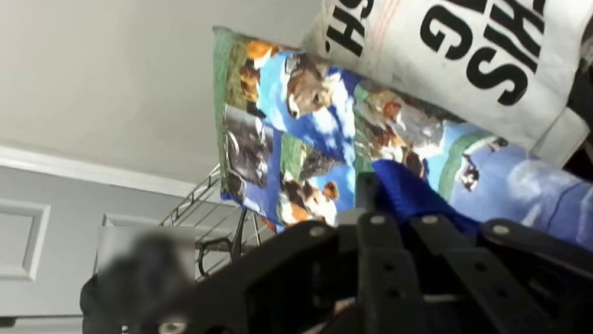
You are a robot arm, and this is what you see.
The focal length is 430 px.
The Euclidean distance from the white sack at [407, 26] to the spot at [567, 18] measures 180 millimetres.
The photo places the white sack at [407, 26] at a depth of 427 millimetres.
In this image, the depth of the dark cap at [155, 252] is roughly 703 millimetres.
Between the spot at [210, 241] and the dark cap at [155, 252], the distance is 95 millimetres.
